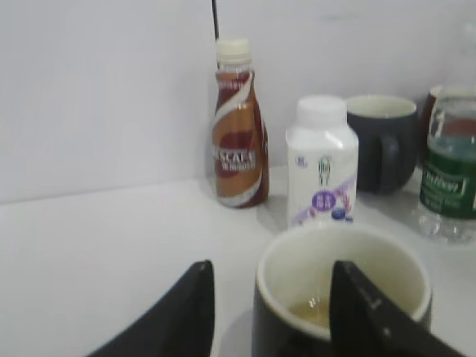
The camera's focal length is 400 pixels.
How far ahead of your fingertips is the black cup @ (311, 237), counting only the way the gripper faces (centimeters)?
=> 9.1
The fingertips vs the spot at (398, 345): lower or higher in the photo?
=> higher
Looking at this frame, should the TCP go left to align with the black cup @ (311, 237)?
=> no
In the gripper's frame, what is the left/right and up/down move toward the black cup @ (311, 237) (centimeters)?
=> 2.3 right, 2.8 down
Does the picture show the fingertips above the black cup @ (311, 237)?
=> no
